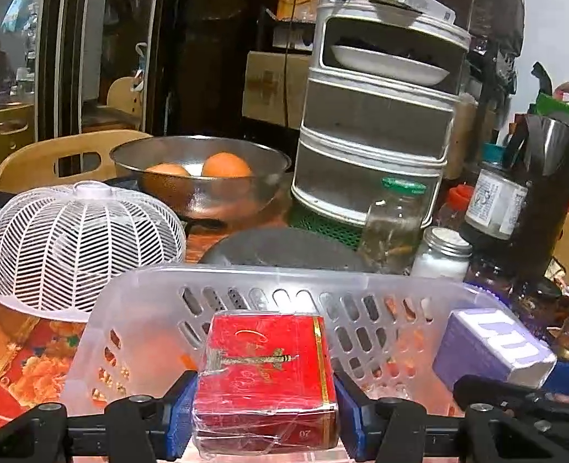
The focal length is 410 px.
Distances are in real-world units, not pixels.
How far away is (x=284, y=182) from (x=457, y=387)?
21.67 inches

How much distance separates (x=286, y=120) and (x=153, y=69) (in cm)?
42.6

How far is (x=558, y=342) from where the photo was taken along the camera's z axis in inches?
14.80

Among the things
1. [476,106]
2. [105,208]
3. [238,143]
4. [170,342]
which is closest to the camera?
[170,342]

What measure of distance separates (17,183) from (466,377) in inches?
29.11

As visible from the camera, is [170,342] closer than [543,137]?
Yes

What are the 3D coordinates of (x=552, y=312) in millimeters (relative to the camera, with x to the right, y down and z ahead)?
(307, 81, 390)

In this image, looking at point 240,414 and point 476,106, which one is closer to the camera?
point 240,414

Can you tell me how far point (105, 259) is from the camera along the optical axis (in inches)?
12.81

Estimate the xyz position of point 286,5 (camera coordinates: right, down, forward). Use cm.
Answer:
(1.4, -75.2, 121.5)

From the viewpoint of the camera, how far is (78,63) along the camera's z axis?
35.94 inches

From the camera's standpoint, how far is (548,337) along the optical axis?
15.44 inches

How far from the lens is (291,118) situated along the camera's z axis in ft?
4.006

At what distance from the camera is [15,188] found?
0.620 metres

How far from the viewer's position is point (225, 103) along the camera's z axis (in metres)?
1.326

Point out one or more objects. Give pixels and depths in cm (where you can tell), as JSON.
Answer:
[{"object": "clear basket", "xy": [132, 304]}, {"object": "red box", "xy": [267, 382], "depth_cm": 13.3}]

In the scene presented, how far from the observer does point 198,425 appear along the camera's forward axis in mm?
119

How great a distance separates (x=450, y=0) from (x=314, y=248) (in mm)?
408
